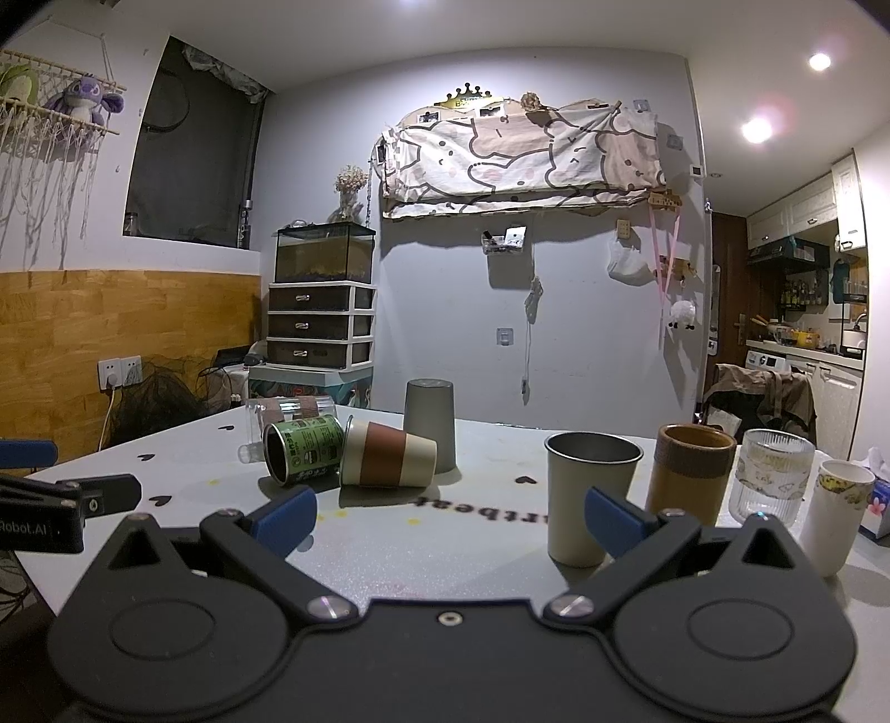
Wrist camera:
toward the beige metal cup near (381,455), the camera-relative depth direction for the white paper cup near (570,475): farther
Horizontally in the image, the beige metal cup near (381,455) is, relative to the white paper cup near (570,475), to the left.
